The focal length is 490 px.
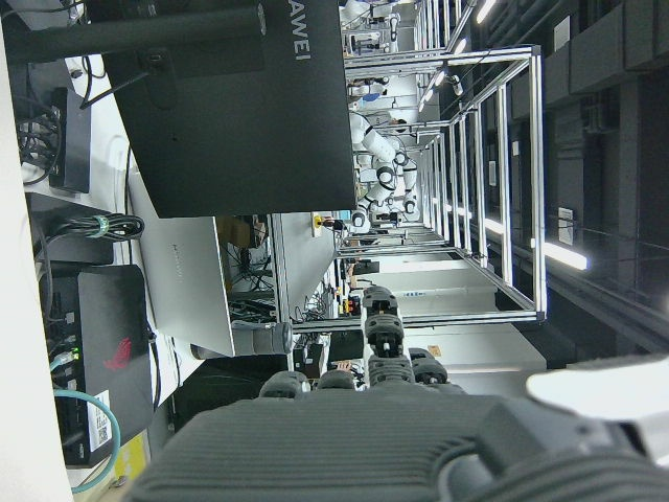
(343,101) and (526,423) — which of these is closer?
(526,423)

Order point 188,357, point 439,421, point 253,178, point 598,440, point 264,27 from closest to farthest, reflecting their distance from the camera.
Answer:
point 598,440, point 439,421, point 264,27, point 253,178, point 188,357

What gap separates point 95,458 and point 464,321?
1860mm

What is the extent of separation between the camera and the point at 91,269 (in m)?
0.67

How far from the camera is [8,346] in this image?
48.0 cm

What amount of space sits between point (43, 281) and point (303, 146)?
0.37 meters

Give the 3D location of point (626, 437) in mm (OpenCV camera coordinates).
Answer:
(43, 27, 72)

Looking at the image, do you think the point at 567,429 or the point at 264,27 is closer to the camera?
the point at 567,429

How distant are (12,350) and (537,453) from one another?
54.9cm

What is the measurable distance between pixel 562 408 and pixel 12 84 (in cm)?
71.3

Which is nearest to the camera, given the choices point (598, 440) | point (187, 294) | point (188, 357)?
point (598, 440)

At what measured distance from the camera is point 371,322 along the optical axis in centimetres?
22.8

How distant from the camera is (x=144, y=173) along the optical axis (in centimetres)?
72.7

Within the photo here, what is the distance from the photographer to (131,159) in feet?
2.87

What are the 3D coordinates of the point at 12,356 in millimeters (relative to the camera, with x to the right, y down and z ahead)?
(-323, 101, 481)

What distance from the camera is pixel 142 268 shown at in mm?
871

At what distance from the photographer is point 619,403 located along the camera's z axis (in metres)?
0.08

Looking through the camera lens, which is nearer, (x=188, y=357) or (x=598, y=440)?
(x=598, y=440)

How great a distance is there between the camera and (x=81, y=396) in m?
0.60

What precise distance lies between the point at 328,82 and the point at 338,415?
58.7 cm

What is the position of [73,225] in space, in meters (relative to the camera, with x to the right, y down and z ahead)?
(-0.334, -0.037, 0.617)

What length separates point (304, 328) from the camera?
2018 mm

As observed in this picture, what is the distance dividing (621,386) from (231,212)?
69.6 centimetres
